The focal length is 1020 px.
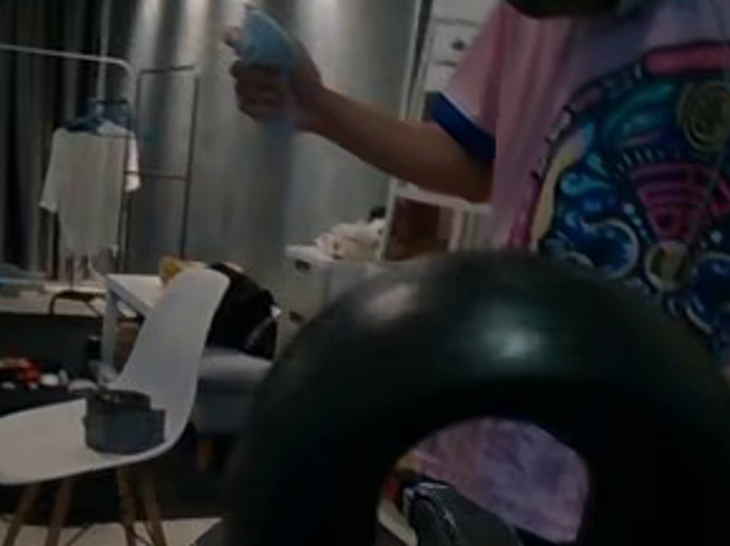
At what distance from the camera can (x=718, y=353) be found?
31.21 inches

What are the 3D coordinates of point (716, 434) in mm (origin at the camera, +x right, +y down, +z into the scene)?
(20, 10, 61)

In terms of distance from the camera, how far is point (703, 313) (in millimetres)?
793

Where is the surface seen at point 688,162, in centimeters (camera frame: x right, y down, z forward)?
(23.9, -8.1, 79.8)

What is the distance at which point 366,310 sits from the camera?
0.062 metres

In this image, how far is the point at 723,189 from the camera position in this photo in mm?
792

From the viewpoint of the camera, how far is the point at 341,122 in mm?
1043

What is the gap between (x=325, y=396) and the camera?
0.061 metres

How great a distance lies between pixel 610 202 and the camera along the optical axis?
32.51 inches

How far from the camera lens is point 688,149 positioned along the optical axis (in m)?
0.799

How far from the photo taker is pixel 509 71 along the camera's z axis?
3.305 ft
